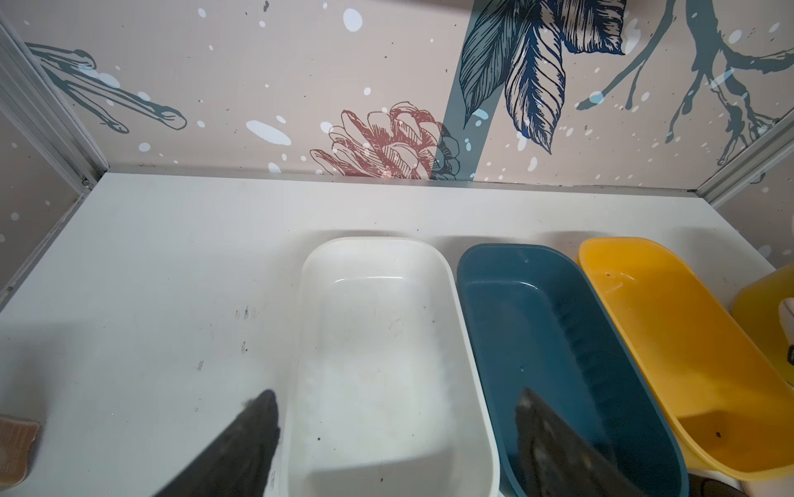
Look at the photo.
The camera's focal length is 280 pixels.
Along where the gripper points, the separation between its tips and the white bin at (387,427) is 10.3 centimeters.
